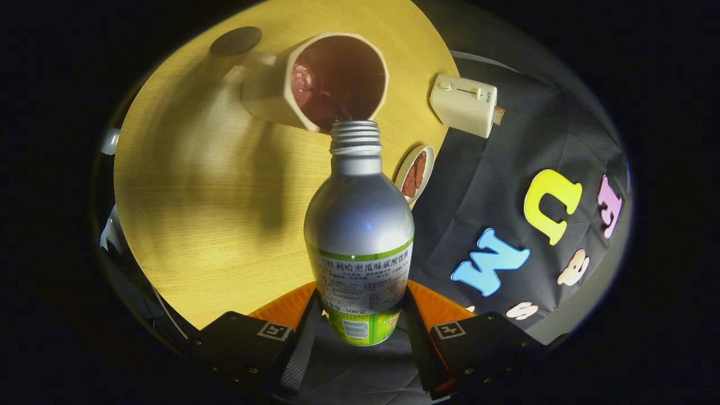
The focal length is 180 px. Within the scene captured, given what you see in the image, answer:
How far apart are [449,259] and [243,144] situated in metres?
0.868

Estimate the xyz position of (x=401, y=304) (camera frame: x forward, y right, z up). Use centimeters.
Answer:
(12.1, 2.8, -8.2)

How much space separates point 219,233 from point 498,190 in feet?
2.935

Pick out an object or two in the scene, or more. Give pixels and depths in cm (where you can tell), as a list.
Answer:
- wooden table [185, 225]
- silver bottle [360, 225]: 8.2 cm
- cup [315, 84]

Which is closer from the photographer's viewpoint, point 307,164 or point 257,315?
point 257,315

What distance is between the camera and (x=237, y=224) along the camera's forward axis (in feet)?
0.791

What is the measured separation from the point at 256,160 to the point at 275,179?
0.157 ft

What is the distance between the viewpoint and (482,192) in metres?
0.662

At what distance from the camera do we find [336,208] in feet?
0.277

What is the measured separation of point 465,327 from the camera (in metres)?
0.066

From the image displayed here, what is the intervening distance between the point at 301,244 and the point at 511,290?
95.4 cm

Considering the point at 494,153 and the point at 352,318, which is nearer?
the point at 352,318

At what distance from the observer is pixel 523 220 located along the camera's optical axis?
571mm

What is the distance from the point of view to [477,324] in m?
0.065

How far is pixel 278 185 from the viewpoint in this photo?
263 mm

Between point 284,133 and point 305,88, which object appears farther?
point 284,133

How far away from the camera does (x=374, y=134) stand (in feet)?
0.281

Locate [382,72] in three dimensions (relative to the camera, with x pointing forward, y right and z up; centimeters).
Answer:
(12.8, 1.6, 15.1)
